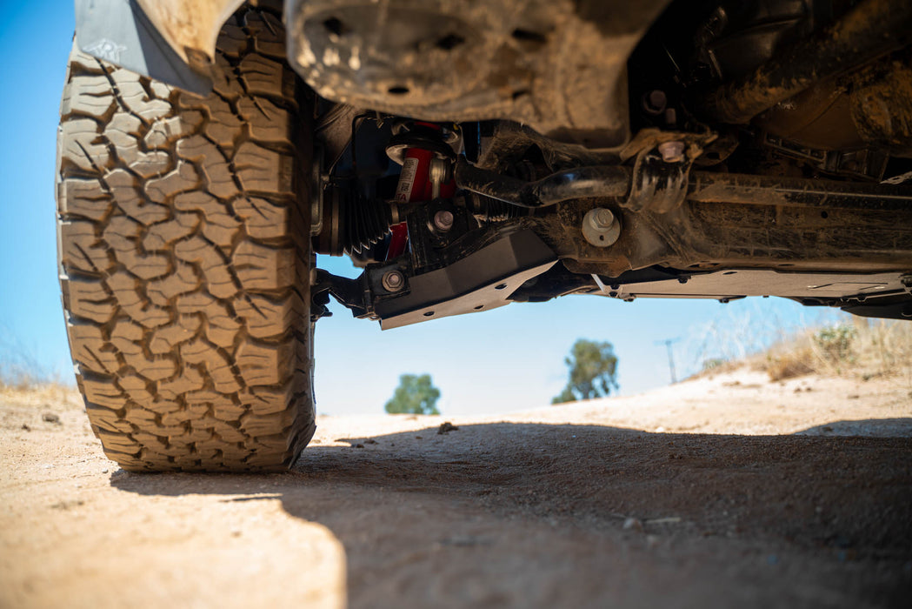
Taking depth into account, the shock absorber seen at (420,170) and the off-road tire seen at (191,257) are 0.384 m apart.
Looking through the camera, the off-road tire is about 0.704 m away.
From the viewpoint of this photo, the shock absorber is 0.959 m away.
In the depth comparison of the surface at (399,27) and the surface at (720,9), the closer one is the surface at (399,27).
